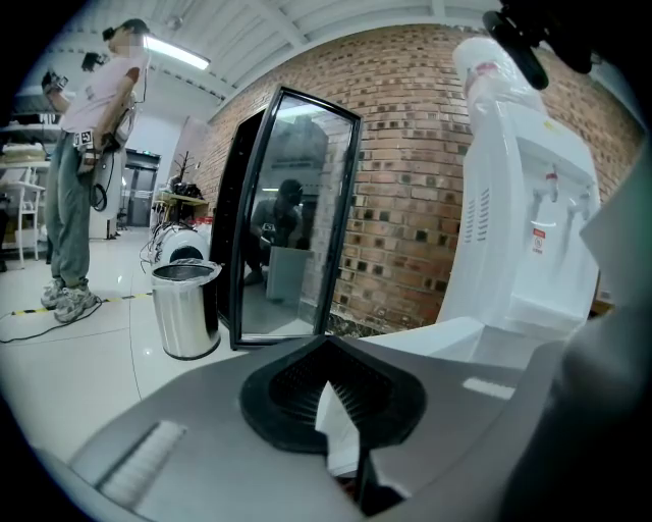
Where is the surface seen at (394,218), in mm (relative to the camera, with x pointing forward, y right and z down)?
(611, 298, -174)

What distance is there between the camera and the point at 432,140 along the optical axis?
492 mm

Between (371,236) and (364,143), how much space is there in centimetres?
47.7

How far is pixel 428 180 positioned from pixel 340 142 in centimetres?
39.2

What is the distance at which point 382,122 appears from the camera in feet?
1.94

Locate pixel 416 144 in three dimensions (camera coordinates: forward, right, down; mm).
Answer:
(531, 407, -515)

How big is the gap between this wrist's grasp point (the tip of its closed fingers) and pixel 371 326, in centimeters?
65.9

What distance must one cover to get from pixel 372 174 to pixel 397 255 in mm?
388

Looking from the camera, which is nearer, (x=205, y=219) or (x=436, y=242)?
(x=436, y=242)

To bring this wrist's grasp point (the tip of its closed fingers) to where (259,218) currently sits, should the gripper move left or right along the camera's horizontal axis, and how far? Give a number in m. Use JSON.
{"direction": "left", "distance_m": 0.220}

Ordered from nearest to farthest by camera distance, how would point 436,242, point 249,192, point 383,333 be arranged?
point 249,192 → point 436,242 → point 383,333

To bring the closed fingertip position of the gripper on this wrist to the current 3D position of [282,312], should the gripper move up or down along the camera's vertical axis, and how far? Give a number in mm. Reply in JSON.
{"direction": "down", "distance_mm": 152}

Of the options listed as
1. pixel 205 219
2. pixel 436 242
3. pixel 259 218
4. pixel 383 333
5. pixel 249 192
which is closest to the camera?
pixel 249 192

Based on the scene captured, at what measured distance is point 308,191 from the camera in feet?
1.69

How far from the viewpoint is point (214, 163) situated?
1505 mm

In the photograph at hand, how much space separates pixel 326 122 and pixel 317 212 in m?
0.37

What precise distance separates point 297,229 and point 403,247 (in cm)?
43.3

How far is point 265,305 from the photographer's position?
53.1cm

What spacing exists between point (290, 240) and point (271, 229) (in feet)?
0.25

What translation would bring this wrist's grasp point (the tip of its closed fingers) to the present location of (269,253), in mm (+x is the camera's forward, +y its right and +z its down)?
(393, -196, -74)

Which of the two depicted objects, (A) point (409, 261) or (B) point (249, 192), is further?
(A) point (409, 261)

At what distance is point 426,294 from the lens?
0.56 m

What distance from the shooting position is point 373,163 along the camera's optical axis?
63.8cm

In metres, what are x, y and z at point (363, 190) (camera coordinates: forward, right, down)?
(0.672, 0.179, -0.325)

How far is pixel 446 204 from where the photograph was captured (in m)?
0.50

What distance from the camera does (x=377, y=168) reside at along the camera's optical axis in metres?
0.63
